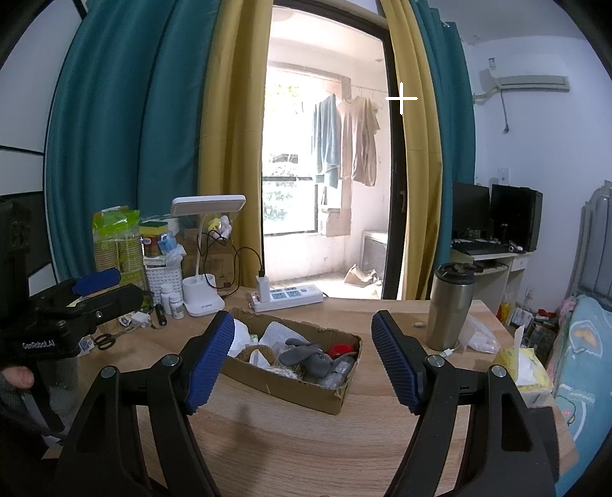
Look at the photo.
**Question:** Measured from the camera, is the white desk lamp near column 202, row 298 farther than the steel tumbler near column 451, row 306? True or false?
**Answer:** True.

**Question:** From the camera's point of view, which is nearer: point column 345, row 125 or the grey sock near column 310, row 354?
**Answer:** The grey sock near column 310, row 354.

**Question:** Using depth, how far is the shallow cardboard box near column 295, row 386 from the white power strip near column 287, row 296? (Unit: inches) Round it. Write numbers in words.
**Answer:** Thirteen inches.

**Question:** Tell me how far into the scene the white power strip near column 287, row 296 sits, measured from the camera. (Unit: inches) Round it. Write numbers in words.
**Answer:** Twenty-four inches.

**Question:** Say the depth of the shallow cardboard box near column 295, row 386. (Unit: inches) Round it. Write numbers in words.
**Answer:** Eleven inches.

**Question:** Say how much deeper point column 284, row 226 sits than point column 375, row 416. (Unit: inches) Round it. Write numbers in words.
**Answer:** Ninety-two inches.

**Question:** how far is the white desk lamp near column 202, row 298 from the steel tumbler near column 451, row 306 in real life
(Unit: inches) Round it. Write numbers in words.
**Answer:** Twenty-three inches.

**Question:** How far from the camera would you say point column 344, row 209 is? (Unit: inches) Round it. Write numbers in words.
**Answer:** One hundred four inches.

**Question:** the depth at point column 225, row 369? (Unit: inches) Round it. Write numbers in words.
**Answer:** Thirteen inches.

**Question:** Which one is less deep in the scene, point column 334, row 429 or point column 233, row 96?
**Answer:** Point column 334, row 429.

